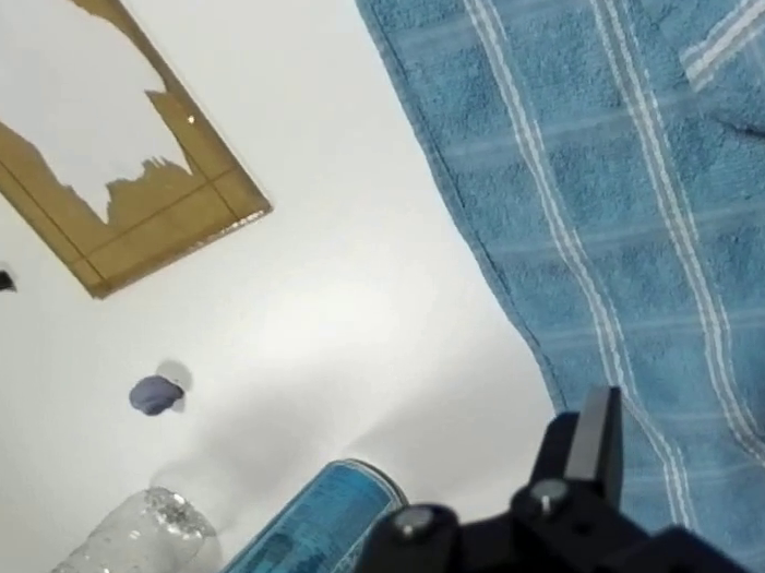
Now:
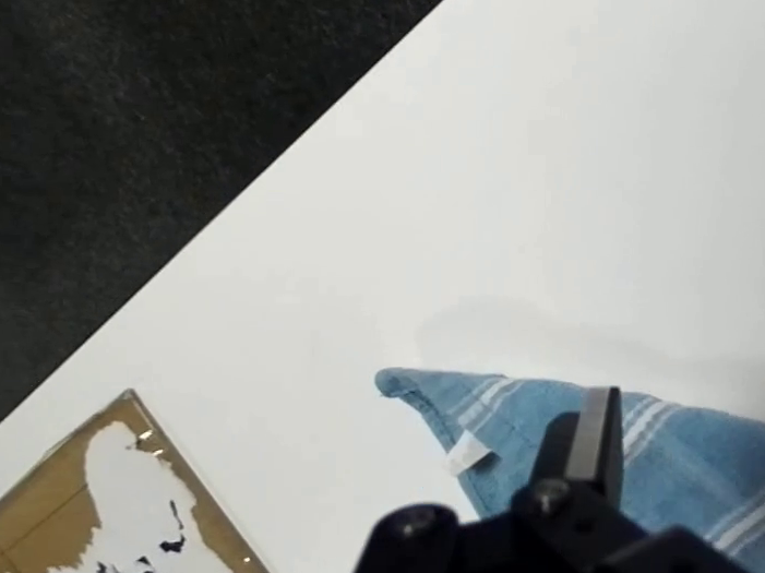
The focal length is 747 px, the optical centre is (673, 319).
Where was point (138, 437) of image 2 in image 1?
out of view
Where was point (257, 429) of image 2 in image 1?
out of view
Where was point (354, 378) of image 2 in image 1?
out of view
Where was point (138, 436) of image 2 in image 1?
out of view
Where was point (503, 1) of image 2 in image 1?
out of view
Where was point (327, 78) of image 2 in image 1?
out of view
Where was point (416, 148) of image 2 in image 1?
out of view
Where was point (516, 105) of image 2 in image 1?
out of view
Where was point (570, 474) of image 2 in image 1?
on the gripper
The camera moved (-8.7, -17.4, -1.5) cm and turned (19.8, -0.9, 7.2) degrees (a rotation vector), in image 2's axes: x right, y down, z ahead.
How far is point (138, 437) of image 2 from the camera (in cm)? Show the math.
Same point in image 1: out of view, so can't triangulate
Depth by eye ≈ 40.3 cm
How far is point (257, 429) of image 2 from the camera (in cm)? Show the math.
Same point in image 1: out of view, so can't triangulate
Depth by eye ≈ 37.9 cm
